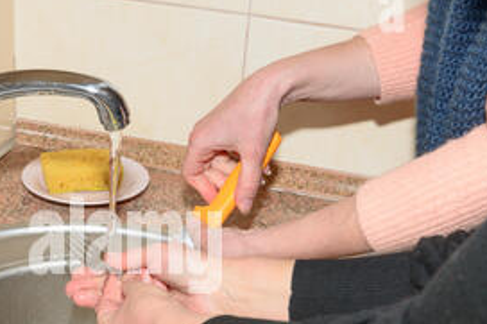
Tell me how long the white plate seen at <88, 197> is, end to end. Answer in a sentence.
The longest side of the white plate seen at <88, 197> is approximately 0.14 m.
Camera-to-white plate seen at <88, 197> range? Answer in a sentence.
The white plate seen at <88, 197> has a depth from the camera of 1.58 m.
